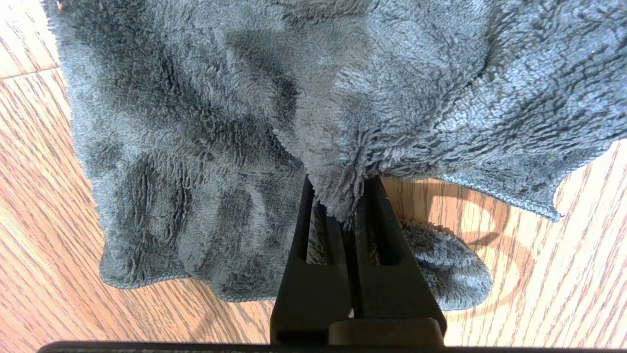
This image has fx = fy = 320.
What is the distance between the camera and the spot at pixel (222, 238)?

140 mm from the camera.

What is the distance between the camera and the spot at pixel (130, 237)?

133 mm from the camera.

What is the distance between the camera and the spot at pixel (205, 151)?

122 mm from the camera.

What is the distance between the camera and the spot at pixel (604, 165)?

127 mm from the camera.

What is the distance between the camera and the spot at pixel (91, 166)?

123 mm from the camera.

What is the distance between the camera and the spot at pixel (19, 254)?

154 mm from the camera.

